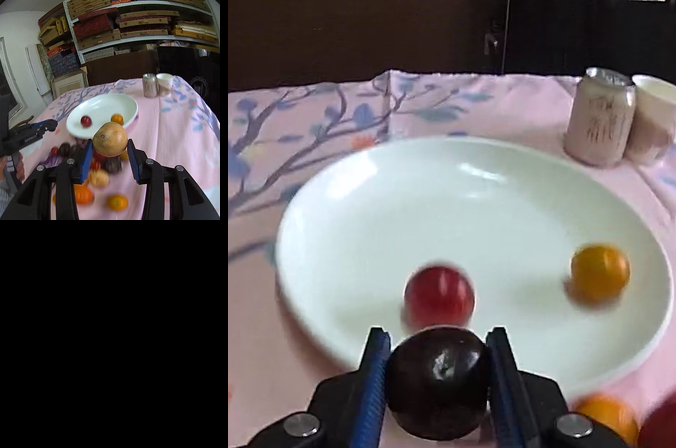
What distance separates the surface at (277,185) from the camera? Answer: Approx. 0.352 metres.
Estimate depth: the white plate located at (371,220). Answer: Approx. 0.321 metres.
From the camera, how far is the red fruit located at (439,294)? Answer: Approx. 0.230 metres.
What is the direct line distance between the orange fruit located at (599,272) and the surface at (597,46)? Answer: Approx. 1.035 metres.
